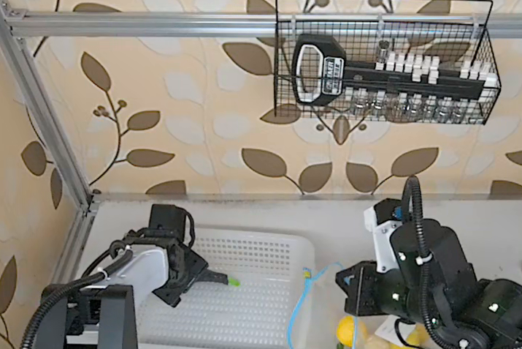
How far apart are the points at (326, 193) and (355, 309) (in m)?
0.646
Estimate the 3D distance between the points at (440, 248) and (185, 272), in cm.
49.2
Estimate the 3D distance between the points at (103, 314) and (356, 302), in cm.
28.8
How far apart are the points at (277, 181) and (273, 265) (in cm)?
25.5
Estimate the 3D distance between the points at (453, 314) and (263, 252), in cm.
53.8
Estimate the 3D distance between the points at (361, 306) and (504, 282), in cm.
17.1
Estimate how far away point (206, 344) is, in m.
0.998
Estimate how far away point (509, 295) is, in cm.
54.7
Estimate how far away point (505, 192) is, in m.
1.253
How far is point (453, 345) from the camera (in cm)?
54.6
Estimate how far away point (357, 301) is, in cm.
65.2
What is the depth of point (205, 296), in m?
1.063
